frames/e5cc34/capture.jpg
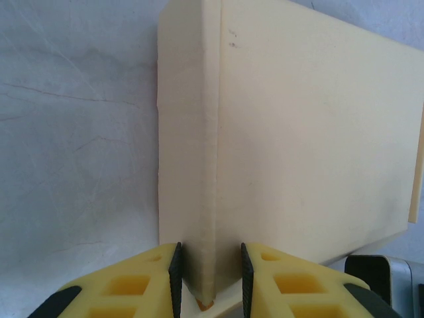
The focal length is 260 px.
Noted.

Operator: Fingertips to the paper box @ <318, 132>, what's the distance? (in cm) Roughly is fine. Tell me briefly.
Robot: 6 centimeters.
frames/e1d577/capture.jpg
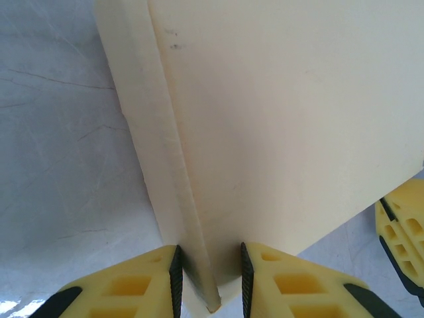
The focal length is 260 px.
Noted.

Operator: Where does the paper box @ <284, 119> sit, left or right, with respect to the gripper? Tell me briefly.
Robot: Right!
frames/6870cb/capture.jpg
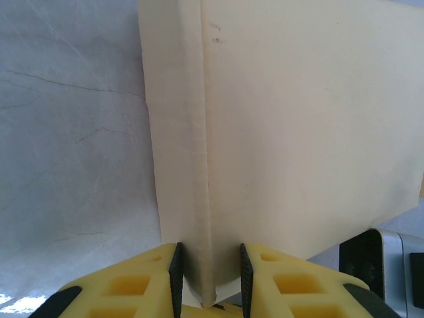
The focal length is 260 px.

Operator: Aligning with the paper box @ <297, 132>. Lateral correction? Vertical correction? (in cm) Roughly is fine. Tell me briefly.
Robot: 3 centimeters right and 4 centimeters up in the gripper's frame.
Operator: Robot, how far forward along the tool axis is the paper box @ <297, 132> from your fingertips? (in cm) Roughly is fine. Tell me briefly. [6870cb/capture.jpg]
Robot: 2 centimeters forward.
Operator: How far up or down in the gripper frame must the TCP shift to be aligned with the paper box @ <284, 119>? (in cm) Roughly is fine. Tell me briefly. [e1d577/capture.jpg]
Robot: Should be 5 centimeters up.
